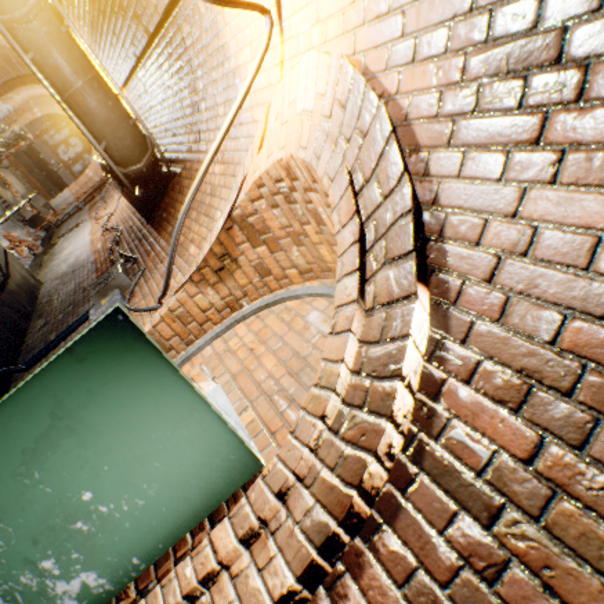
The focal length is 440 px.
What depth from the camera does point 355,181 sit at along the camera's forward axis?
1808 millimetres

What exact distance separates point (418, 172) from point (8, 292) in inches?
288

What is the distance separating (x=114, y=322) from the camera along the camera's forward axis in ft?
5.60

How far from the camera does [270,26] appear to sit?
2.40m

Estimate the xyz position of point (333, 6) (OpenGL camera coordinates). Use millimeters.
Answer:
(125, 1281, -1985)

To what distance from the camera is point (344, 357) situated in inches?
60.0

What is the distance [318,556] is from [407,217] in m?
1.09

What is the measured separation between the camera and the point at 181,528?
195 centimetres

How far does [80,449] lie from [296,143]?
5.64ft

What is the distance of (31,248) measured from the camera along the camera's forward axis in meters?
11.7

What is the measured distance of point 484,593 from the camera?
41.7 inches

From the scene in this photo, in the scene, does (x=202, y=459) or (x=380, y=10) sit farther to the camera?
(x=202, y=459)

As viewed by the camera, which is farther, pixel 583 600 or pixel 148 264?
pixel 148 264

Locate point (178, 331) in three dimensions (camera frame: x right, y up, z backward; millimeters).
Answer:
(-943, -222, -3260)

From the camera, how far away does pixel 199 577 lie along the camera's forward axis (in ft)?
4.64

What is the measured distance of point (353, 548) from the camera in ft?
4.41

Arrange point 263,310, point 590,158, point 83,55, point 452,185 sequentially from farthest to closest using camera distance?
1. point 83,55
2. point 263,310
3. point 452,185
4. point 590,158

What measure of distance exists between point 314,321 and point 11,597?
2031 millimetres

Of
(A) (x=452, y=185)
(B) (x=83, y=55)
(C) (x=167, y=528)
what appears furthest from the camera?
(B) (x=83, y=55)

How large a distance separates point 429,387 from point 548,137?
74cm

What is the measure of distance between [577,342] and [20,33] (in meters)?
4.63

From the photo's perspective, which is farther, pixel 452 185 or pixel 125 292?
pixel 125 292

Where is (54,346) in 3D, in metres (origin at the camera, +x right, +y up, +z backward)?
(-2.86, -0.51, -4.77)
